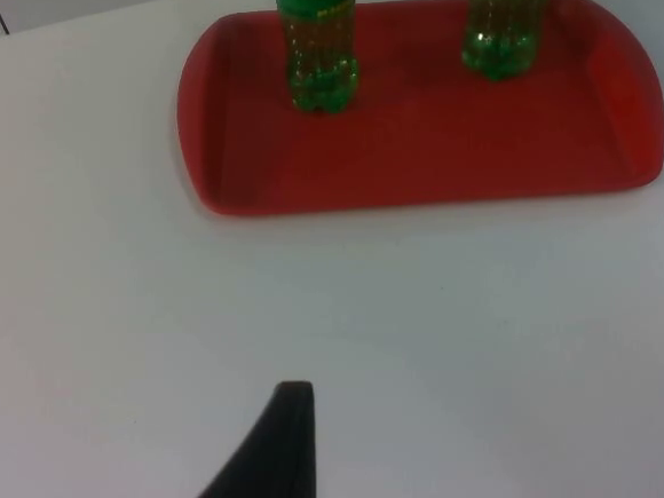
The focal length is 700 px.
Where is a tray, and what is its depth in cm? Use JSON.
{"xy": [432, 132], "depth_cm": 56.8}
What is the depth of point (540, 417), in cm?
41.4
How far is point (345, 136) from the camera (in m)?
0.570
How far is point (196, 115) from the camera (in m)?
0.552
